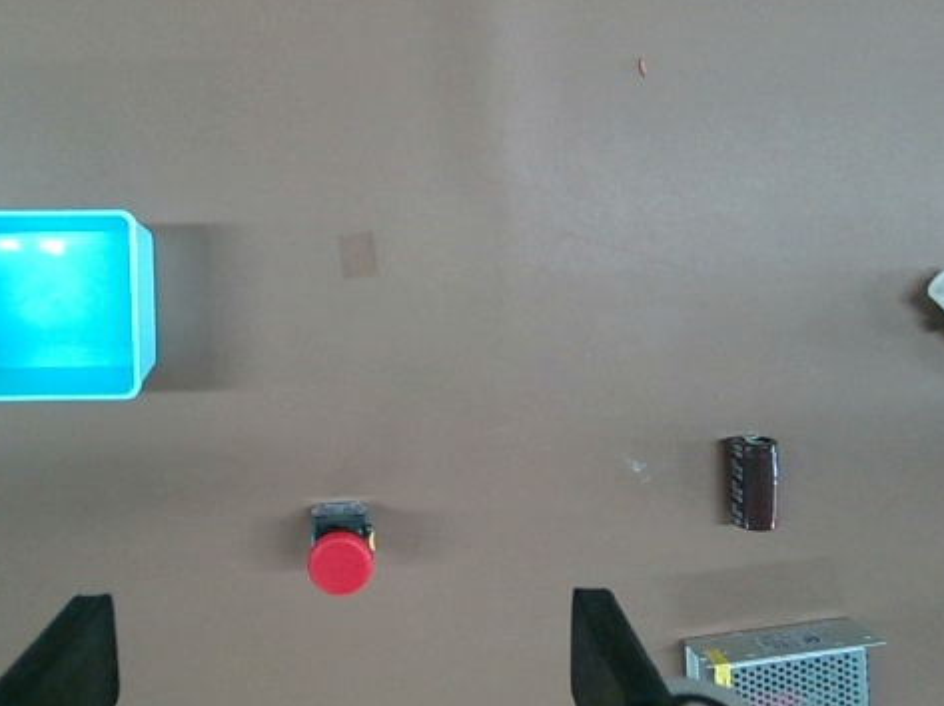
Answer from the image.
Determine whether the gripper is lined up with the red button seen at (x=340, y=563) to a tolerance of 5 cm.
no
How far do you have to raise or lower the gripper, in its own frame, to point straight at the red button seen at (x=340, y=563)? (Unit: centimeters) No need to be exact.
down 11 cm
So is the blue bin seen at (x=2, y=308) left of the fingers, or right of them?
left
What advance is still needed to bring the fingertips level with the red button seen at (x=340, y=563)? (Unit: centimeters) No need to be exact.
28 cm
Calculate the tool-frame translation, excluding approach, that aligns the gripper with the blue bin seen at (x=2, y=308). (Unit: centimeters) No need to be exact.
left 25 cm and up 4 cm
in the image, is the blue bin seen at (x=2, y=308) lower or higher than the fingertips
higher
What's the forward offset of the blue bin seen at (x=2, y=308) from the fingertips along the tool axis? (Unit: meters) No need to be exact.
0.34 m
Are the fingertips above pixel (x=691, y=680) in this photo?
yes
